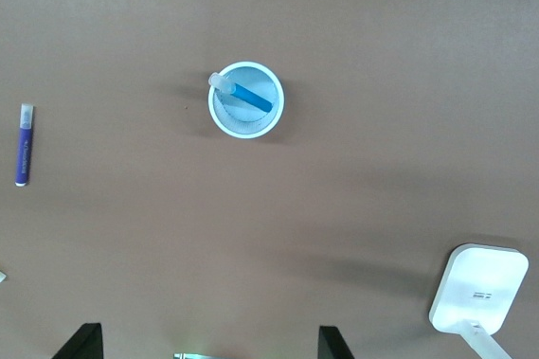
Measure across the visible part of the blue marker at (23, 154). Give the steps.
Physical span ≈ 13.2 cm
Opposite edges: (21, 186), (28, 104)
Span in the image = sqrt((28 - 21)^2 + (186 - 104)^2) = 82 px
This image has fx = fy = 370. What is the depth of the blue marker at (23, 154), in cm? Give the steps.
Depth = focal length * physical span / span in the image = 370 * 13.2 / 82 = 59.6 cm
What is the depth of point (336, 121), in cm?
53.4
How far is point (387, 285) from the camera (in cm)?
62.3
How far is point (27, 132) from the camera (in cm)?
55.7
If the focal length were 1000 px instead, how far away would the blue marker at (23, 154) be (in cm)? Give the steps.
Depth = focal length * physical span / span in the image = 1000 * 13.2 / 82 = 161.0 cm
